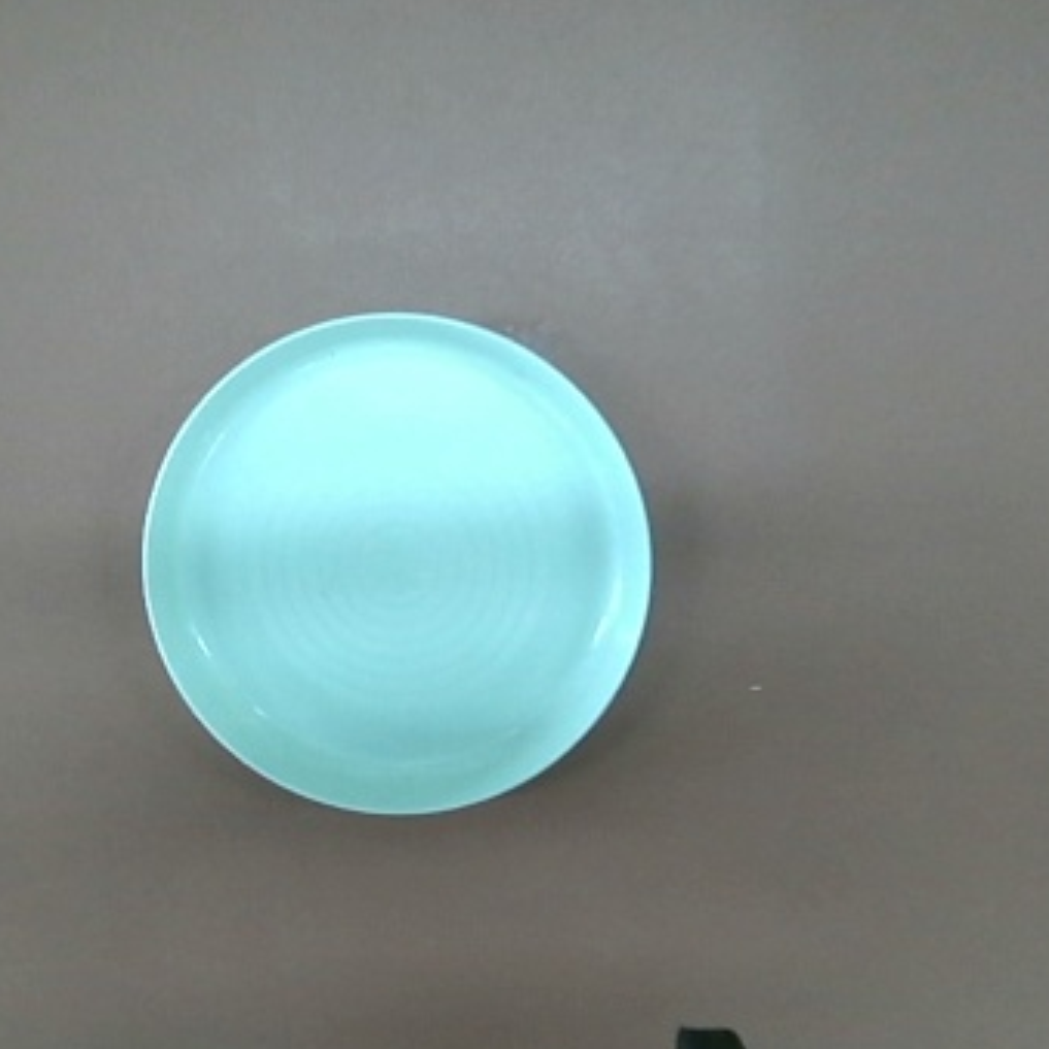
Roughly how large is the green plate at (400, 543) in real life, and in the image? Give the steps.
Physical size ~ 18.3 cm
Edge pixels: (143, 563), (648, 563)
Apparent size = 648 - 143 = 505 px
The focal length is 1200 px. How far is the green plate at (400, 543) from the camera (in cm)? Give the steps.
Distance from the camera = focal length * physical size / apparent size = 1200 * 18.3 / 505 = 43.5 cm
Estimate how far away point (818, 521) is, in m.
0.44
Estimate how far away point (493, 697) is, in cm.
45.5
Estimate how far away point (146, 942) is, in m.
0.49
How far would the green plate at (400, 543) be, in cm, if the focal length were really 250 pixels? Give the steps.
Distance from the camera = focal length * physical size / apparent size = 250 * 18.3 / 505 = 9.1 cm
